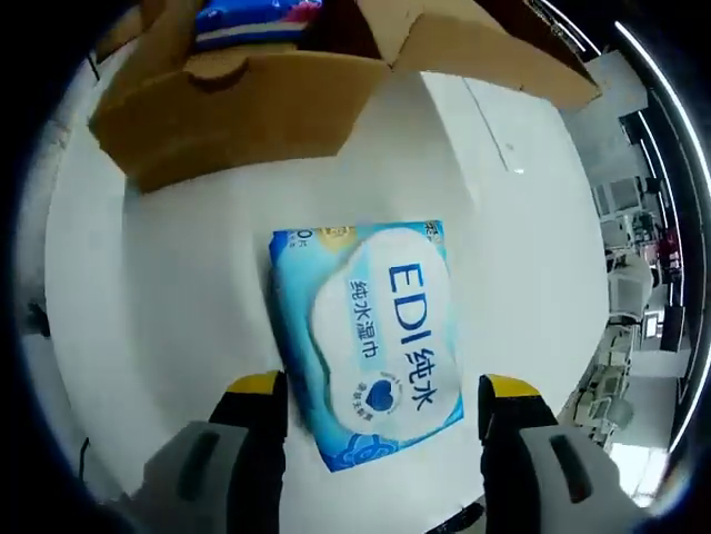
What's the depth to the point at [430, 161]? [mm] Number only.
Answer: 195
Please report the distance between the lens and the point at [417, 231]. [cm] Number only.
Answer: 11.6
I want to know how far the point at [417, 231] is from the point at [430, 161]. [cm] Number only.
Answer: 11.7
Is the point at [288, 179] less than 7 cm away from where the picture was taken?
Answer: No
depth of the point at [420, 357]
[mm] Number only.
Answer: 105
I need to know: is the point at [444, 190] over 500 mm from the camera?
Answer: No
